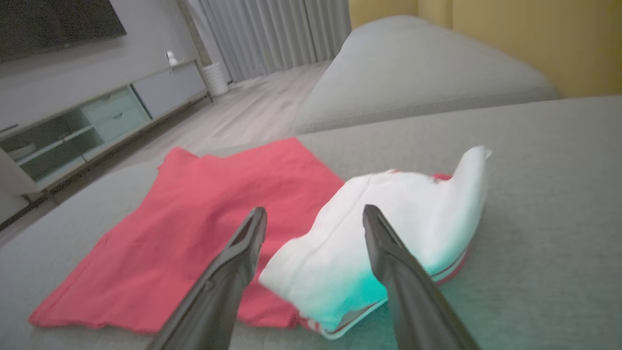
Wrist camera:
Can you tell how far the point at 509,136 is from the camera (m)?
0.238 metres

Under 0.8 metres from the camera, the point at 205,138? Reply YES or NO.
NO

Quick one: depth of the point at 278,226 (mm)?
173 millimetres

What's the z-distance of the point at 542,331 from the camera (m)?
0.111 metres

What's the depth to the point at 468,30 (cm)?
95.2 centimetres

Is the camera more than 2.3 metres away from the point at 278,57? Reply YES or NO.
YES

